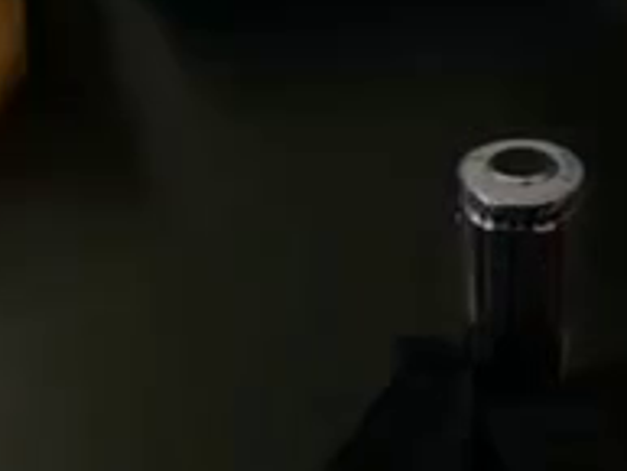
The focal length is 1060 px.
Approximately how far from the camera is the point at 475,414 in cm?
8.6

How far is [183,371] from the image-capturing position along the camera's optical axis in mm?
268

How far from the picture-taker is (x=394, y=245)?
25.7 cm

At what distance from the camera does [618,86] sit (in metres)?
0.249

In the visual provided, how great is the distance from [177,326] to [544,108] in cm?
10.8

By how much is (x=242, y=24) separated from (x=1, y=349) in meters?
0.117

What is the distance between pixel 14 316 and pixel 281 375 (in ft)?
0.297

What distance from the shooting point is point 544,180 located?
0.091 meters

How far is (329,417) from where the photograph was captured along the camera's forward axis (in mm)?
244

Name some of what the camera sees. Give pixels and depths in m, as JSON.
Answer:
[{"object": "silver battery", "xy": [518, 241], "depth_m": 0.090}]

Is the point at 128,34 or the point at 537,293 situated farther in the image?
the point at 128,34

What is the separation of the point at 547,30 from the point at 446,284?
0.238 ft

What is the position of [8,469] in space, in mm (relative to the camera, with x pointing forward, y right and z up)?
(278, -79, -61)

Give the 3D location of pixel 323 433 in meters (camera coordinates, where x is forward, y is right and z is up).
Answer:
(0.243, 0.002, -0.045)

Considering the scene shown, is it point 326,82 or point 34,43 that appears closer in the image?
point 326,82

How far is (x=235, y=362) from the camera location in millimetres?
263

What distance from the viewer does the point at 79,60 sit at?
341 millimetres

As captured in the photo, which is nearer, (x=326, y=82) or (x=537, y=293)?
(x=537, y=293)
